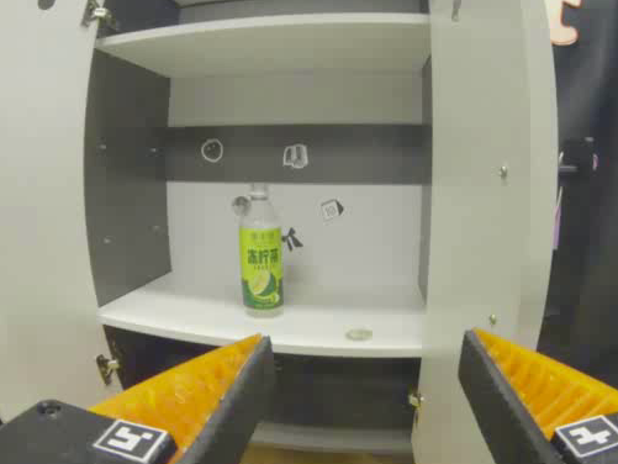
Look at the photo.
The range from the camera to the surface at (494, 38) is 18.6 cm.
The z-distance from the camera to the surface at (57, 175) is 44.2 cm.
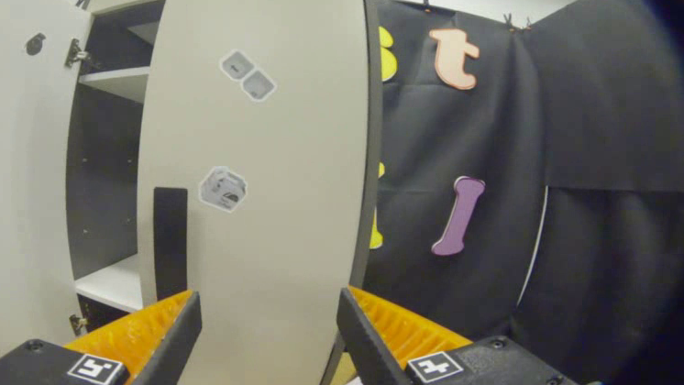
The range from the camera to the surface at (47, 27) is 20.3 cm.
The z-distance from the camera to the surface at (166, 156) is 28.1 cm.
